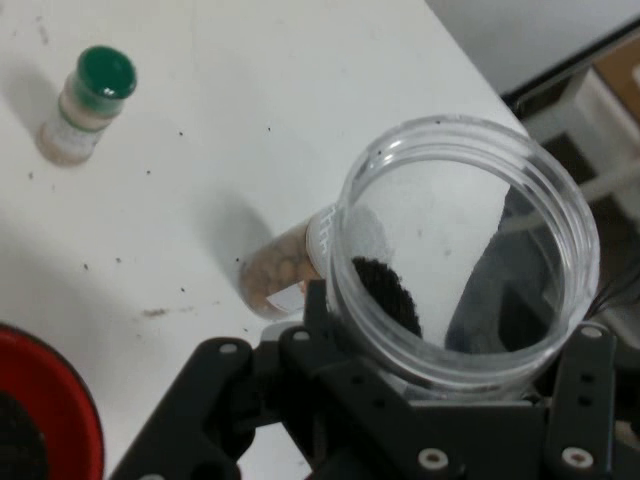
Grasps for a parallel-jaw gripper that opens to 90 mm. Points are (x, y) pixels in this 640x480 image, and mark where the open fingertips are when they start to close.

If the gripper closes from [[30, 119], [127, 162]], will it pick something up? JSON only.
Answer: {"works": false, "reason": "misses"}

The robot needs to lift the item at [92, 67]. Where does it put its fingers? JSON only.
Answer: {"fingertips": [[50, 70], [135, 121]]}

